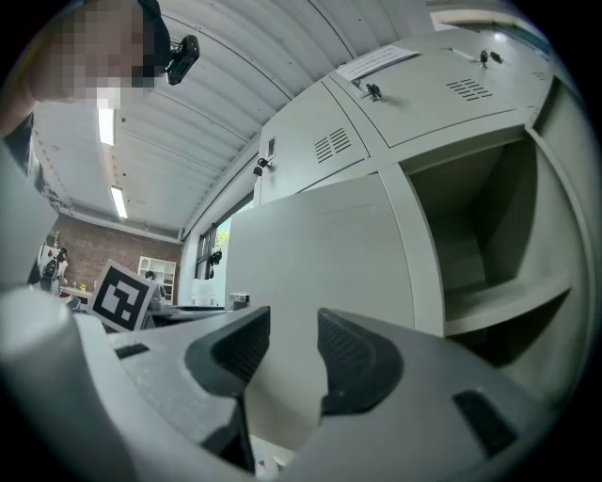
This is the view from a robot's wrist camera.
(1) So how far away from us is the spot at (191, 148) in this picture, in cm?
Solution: approx. 139.0 centimetres
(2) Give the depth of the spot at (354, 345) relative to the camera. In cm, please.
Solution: approx. 6.1 centimetres
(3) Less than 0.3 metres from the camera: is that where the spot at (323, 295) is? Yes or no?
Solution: yes
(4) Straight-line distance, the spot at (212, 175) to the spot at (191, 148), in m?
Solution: approx. 0.547 metres
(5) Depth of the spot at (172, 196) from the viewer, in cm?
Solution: approx. 211.9 centimetres
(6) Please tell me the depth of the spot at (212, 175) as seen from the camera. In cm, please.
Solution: approx. 190.6 centimetres
